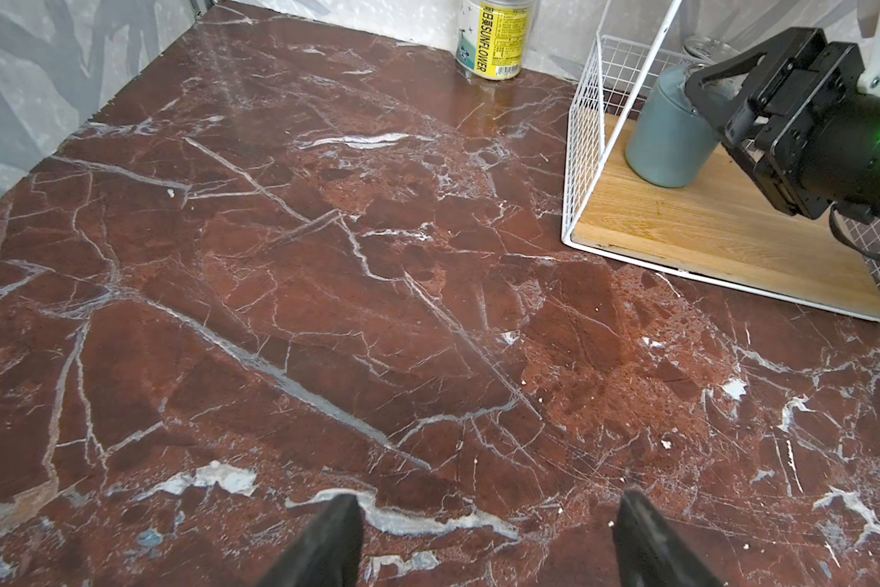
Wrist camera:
### Ignoring left-right and up-down, how far ahead of the fingers along the tool axis is the small blue canister in inches?
roughly 12.4 inches

### Which direction, left or right, aligns the end effector with the small blue canister?
right

